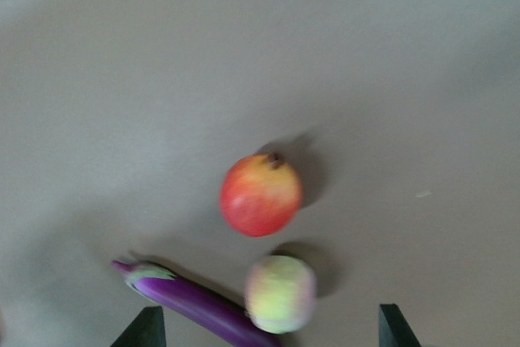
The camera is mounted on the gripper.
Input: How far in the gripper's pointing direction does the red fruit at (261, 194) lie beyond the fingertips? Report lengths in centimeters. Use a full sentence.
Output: The axial distance from the jaws to the red fruit at (261, 194) is 17.3 cm.
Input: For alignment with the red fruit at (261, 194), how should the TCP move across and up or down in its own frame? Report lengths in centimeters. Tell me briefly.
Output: The gripper should go 1.9 cm left and 2.5 cm up.
